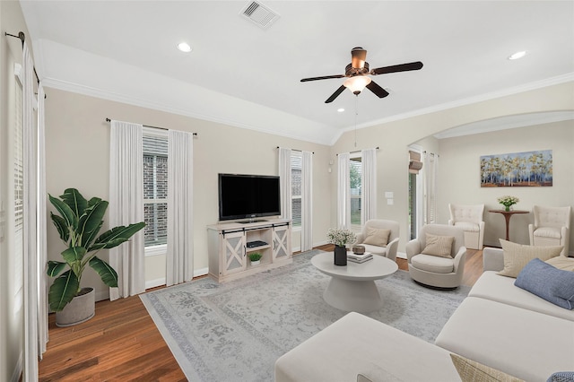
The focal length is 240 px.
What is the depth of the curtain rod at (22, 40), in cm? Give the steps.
Edge pixels: (4, 32), (39, 83)
Actual size: about 41.3 cm
Size in pixels = sqrt((39 - 4)^2 + (83 - 32)^2) = 62 px
Distance = focal length * actual size / size in pixels = 240 * 41.3 / 62 = 159.9 cm
